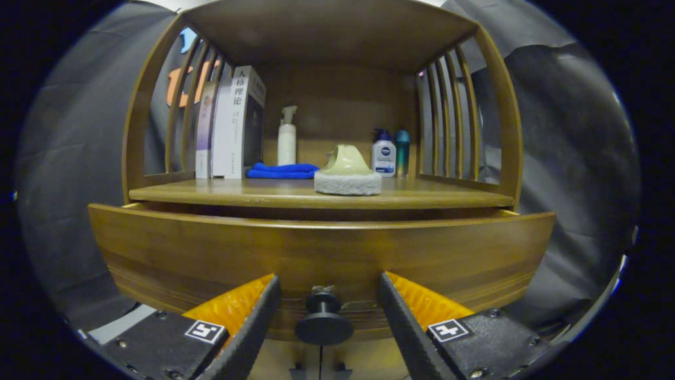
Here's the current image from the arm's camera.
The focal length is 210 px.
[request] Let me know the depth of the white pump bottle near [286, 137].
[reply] 47.9 centimetres
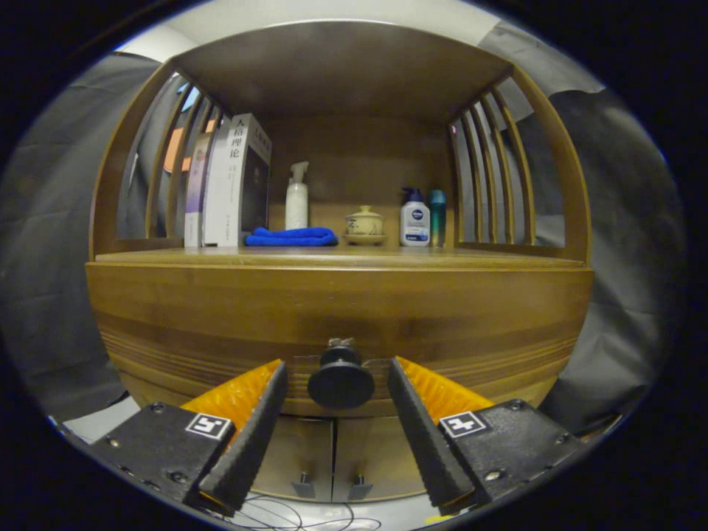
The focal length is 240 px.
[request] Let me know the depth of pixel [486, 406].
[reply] 7.3 centimetres
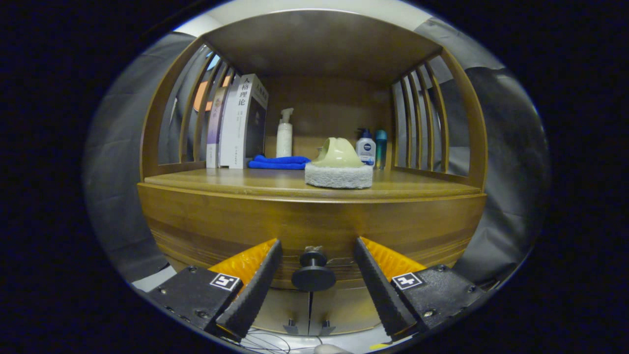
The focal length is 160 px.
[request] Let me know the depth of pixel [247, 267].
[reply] 8.7 centimetres
